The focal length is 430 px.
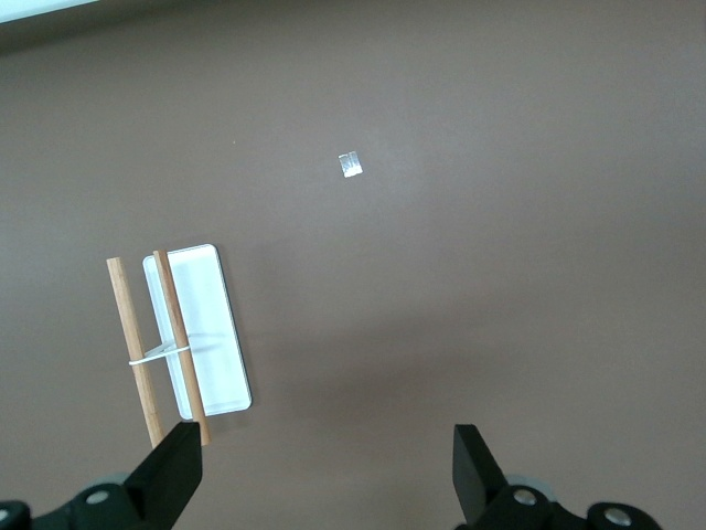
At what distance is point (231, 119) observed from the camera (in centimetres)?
58.1

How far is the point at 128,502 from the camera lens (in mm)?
101

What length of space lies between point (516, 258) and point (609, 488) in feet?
1.17

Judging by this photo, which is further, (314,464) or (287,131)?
(314,464)

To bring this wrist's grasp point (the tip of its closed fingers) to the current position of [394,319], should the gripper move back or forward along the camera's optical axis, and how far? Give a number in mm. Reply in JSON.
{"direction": "forward", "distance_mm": 431}

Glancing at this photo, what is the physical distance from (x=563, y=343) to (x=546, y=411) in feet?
0.32

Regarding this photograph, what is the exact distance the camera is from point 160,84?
58.1 cm

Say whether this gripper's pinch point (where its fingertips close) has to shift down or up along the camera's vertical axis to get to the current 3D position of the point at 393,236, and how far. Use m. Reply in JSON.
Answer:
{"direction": "up", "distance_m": 0.107}

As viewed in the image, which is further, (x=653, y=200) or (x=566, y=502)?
(x=566, y=502)

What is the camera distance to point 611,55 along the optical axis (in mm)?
552

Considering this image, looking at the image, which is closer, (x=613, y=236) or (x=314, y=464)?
(x=613, y=236)

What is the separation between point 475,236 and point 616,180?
7.82 inches

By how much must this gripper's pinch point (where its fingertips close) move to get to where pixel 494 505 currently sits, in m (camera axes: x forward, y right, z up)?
(-0.062, 0.044, 0.006)

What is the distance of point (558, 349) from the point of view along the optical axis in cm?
58.8

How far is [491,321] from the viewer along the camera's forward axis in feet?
1.93

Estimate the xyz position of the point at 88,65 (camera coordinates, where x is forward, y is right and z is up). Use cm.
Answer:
(58.4, -36.9, 28.1)

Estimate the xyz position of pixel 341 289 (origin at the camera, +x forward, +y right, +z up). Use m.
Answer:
(0.595, -0.021, -0.028)

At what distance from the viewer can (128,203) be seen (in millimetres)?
598

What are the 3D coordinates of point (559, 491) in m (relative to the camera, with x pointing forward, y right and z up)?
(0.605, 0.291, -0.317)

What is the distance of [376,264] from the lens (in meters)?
0.59

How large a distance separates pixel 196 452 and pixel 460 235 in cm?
49.0

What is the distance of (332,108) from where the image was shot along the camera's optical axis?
57.4cm

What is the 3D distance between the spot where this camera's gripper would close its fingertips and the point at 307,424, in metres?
0.48

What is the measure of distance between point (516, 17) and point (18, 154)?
708 millimetres

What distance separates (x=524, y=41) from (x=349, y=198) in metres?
0.31
